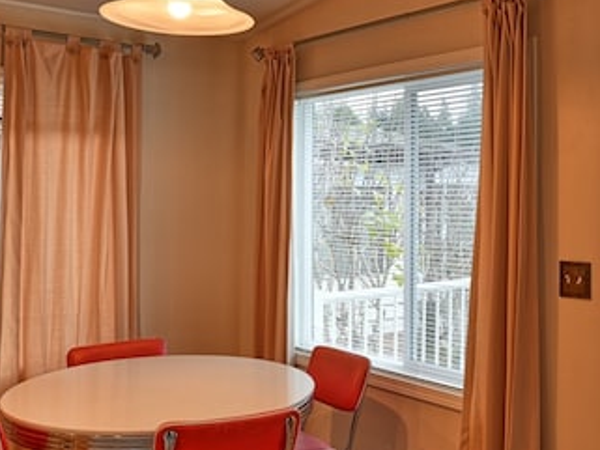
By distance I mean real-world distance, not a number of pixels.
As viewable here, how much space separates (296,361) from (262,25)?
1.84 m

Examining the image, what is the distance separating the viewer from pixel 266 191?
3767mm

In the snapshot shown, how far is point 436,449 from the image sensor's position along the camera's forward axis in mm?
2990

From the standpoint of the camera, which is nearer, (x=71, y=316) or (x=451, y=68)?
(x=451, y=68)

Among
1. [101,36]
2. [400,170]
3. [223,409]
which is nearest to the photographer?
[223,409]

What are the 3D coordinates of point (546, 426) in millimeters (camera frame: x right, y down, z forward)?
(890, 728, 2495)

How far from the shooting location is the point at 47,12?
3.66 m

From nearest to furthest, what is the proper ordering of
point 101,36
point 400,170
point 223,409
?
point 223,409 → point 400,170 → point 101,36

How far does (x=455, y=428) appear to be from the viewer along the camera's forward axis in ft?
9.52

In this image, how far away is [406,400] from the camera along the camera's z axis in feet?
10.3

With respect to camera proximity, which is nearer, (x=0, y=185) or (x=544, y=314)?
(x=544, y=314)

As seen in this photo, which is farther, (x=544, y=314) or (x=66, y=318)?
(x=66, y=318)

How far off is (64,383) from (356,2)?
206cm

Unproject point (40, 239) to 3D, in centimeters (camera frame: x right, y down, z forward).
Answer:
(-121, 6, 355)

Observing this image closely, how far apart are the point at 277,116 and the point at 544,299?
1.77 metres

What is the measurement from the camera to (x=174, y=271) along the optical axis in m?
4.11

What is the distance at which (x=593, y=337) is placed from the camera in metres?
2.35

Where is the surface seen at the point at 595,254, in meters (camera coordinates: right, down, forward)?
(1.01, 0.10, 2.33)

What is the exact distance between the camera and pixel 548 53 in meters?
2.45

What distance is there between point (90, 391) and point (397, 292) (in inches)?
53.2

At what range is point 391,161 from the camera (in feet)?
10.8

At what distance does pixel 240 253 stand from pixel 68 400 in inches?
70.2

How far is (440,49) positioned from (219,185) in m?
1.76
